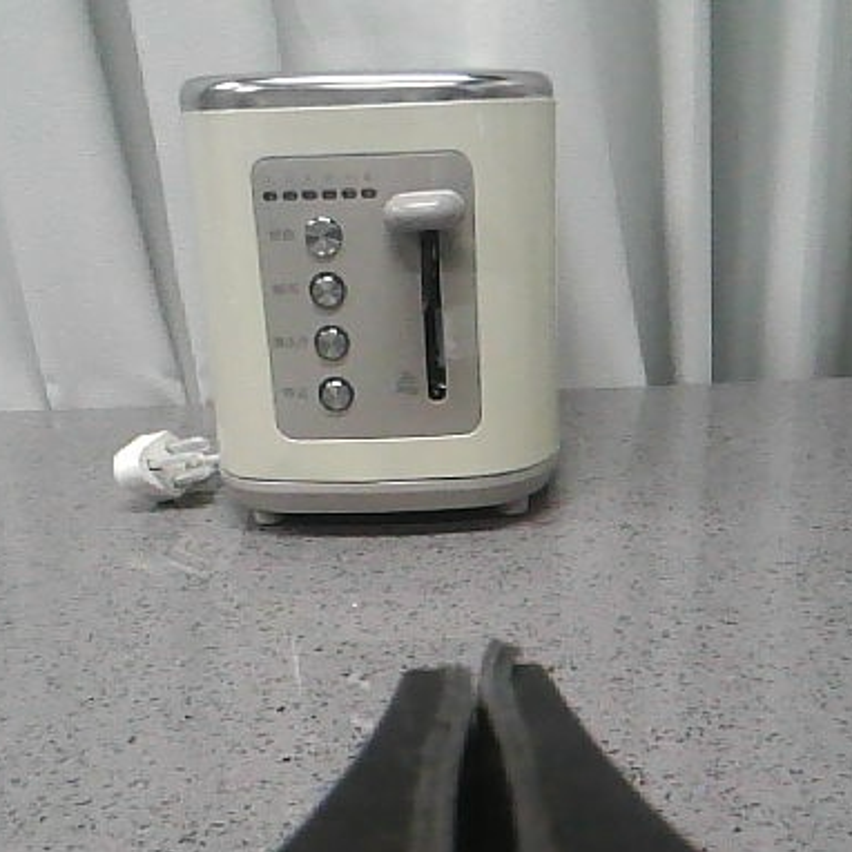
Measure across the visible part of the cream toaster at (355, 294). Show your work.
Real size ~ 14.0 cm
Edge pixels: (203, 300), (553, 288)
Apparent size = sqrt((553 - 203)**2 + (300 - 288)**2) = 350 px
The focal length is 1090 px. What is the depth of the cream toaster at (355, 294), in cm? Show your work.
Distance from the camera = focal length * real size / apparent size = 1090 * 14.0 / 350 = 43.6 cm
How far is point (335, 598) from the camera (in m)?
0.401
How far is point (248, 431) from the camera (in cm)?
44.5
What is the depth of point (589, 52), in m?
0.639
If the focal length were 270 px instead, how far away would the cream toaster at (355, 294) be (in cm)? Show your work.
Distance from the camera = focal length * real size / apparent size = 270 * 14.0 / 350 = 10.8 cm
